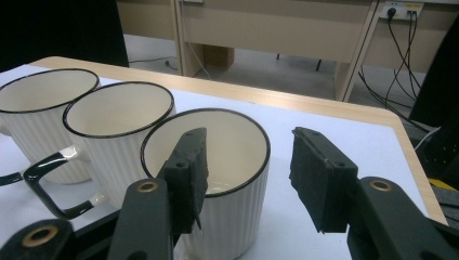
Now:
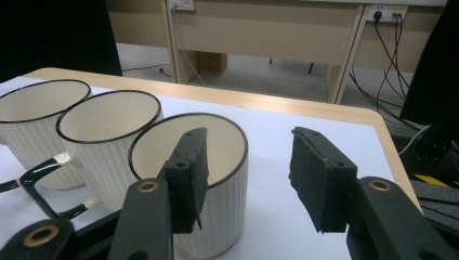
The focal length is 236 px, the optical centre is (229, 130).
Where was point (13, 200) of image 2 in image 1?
[17, 194]
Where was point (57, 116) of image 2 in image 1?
[64, 107]
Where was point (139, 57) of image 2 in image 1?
[145, 49]
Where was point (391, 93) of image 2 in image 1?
[400, 93]
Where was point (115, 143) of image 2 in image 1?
[125, 138]
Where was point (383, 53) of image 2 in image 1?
[395, 52]
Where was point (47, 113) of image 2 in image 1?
[53, 103]
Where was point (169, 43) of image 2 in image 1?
[176, 36]
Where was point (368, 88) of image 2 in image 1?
[377, 87]
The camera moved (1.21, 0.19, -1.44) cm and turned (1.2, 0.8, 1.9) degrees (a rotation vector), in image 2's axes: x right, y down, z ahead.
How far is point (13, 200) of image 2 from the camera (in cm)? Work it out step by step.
Match in image 1: (17, 194)
Lens distortion: small
With the camera's turn undone = (17, 194) rotated by (-1.2, -0.8, -1.9) degrees = (12, 207)
Parallax in y = 207 - 200 = 7 px, too small to triangulate
Depth ≈ 25.0 cm
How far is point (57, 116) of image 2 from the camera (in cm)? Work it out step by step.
Match in image 1: (64, 107)
Lens distortion: small
With the camera's turn undone = (64, 107) rotated by (-1.2, -0.8, -1.9) degrees = (59, 117)
Parallax in x = 59 - 57 = 2 px, too small to triangulate
Depth ≈ 21.1 cm
